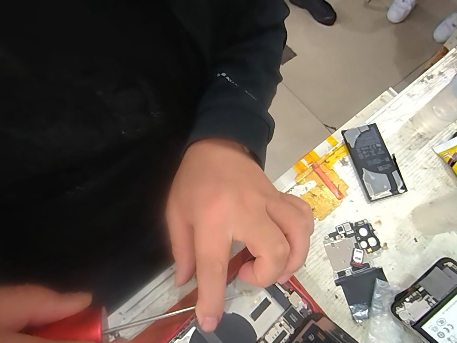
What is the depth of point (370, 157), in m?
0.279
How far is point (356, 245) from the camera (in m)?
0.256
